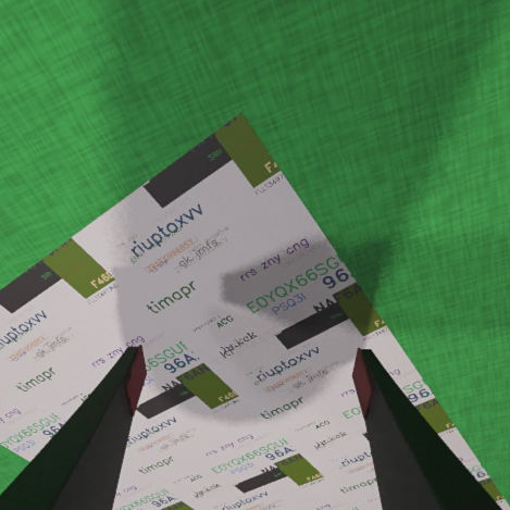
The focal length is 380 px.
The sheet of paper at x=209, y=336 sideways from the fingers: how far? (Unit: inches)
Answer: 0.7 in to the left
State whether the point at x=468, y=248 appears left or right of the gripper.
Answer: right
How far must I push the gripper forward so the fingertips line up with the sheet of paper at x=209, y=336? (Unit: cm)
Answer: 3.8 cm
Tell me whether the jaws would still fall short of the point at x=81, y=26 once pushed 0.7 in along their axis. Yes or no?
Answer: yes
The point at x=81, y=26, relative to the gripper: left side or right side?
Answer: left
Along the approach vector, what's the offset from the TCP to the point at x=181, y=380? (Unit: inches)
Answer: 1.5 in
